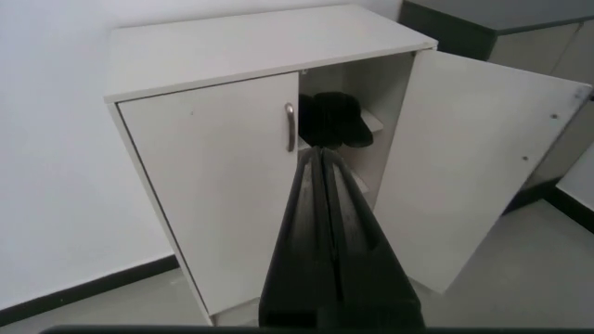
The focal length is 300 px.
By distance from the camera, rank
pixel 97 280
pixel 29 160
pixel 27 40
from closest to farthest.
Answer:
pixel 27 40 < pixel 29 160 < pixel 97 280

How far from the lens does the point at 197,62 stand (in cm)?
44.9

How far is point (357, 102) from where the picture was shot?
2.455 feet

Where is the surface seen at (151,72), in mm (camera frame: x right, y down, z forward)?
(-203, -136, 420)

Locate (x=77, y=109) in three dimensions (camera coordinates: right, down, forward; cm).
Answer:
(-47.8, -13.2, 65.2)

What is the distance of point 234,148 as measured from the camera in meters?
0.497

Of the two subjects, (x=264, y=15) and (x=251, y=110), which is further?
(x=264, y=15)

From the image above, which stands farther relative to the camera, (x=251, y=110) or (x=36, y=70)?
(x=36, y=70)

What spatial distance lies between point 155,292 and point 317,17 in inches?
38.62

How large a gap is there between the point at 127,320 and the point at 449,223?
0.967 meters

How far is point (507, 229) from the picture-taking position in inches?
49.78

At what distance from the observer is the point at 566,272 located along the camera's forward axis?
3.770 feet

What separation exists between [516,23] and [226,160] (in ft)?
2.163

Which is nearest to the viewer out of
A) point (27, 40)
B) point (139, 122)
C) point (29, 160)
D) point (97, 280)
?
point (139, 122)

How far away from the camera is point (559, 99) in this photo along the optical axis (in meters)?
0.461

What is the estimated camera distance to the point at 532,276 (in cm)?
112.3

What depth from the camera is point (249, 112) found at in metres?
0.467

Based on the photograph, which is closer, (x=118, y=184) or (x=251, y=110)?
(x=251, y=110)

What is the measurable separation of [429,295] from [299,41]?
3.144 ft

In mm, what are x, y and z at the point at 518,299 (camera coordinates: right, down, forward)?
(781, 456, 1063)

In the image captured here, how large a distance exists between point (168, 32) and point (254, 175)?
31.3 cm

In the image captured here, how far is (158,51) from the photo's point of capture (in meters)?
0.486

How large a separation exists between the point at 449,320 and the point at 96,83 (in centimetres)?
120.2
